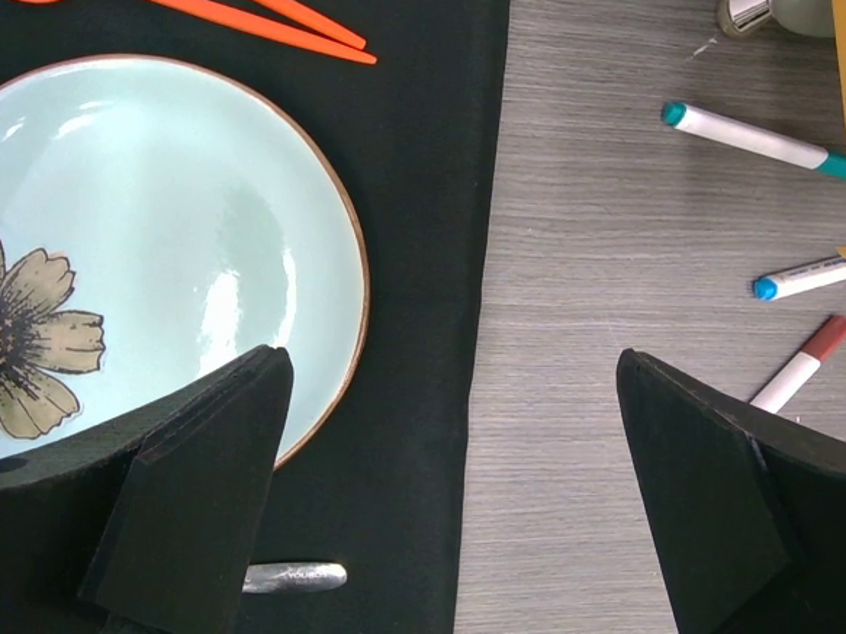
**Question:** Which side of centre, left or right, is the only one the part of the pale blue flowered plate at column 182, row 234 is absent from?
**Answer:** Right

**Question:** Which of the red-capped marker at column 833, row 332 or the blue-capped marker at column 691, row 119 leaves more empty space between itself and the top of the image?
**Answer:** The red-capped marker

**Question:** Say someone nudges the blue-capped marker at column 691, row 119 straight away from the middle of the picture. Would it slide right or left?
**Answer:** Right

**Question:** Scanning this photo from top to bottom, which of the blue-capped marker at column 691, row 119 or the red-capped marker at column 833, row 332 do you reach last?
**Answer:** The red-capped marker

**Question:** Counting objects from the left edge of the photo, would the blue-capped marker at column 691, row 119 be counted before the red-capped marker at column 833, row 332?
**Answer:** Yes

